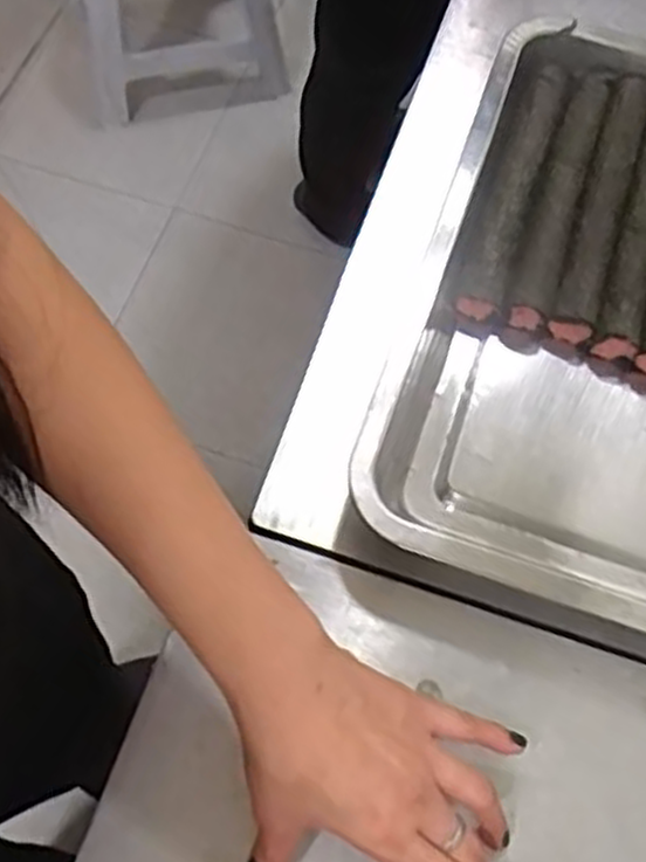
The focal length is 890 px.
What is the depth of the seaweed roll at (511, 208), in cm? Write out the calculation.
Opposite edges: (551, 63), (469, 321)
True size ≈ 17.7 cm
Size in the image = √((551 − 469)² + (321 − 63)²) = 271 px
Depth = focal length × true size / size in the image = 890 × 17.7 / 271 = 58.1 cm
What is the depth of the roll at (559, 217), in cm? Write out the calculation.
Opposite edges: (594, 72), (521, 330)
True size ≈ 17.3 cm
Size in the image = √((594 − 521)² + (330 − 72)²) = 268 px
Depth = focal length × true size / size in the image = 890 × 17.3 / 268 = 57.5 cm
